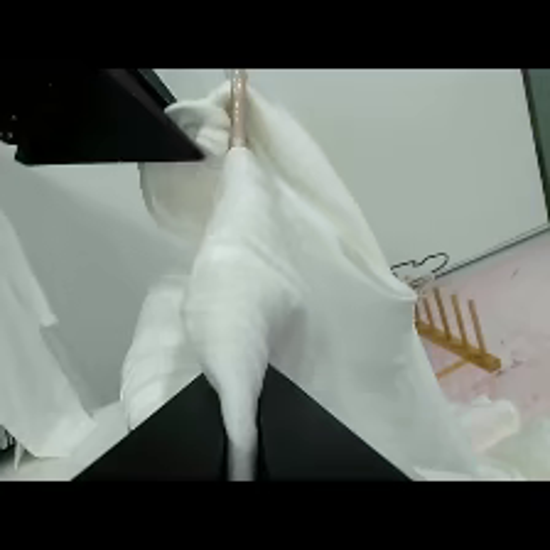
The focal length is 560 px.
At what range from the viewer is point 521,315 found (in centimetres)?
96.9

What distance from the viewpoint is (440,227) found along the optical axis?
4.074ft

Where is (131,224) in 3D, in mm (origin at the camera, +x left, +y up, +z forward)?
(213, 154, 1118)

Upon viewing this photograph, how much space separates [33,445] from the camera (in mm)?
1045

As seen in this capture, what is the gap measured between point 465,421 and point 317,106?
0.703m

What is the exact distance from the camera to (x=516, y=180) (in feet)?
4.098

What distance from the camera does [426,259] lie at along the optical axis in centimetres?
124.5

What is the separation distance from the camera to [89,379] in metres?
1.177

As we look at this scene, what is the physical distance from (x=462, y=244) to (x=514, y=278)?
0.182 meters

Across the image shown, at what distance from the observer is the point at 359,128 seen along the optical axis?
1.147 metres

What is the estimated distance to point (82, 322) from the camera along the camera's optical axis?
114.3 cm

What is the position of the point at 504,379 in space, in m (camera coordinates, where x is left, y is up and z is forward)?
(-0.384, -0.111, 0.816)

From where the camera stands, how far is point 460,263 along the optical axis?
4.186 ft

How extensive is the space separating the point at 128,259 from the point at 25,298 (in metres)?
0.210

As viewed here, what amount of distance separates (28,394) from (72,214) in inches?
13.87

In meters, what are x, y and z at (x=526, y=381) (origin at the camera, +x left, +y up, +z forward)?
(-0.404, -0.112, 0.795)

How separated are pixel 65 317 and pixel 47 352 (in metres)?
0.076

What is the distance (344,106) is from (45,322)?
2.403ft
